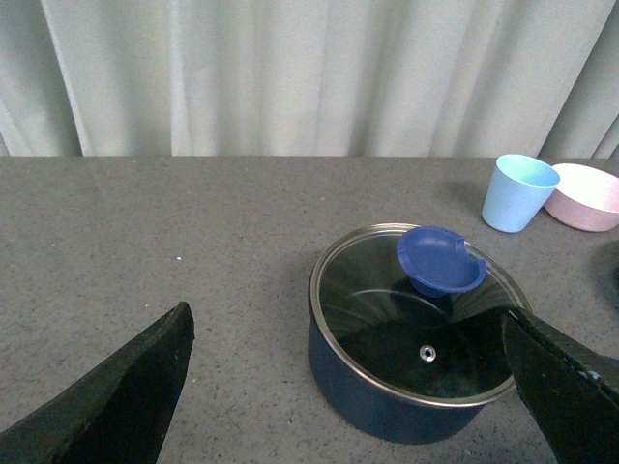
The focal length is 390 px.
Input: tool tip to the pot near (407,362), distance please
A. 15.4 centimeters
B. 26.5 centimeters
Output: B.
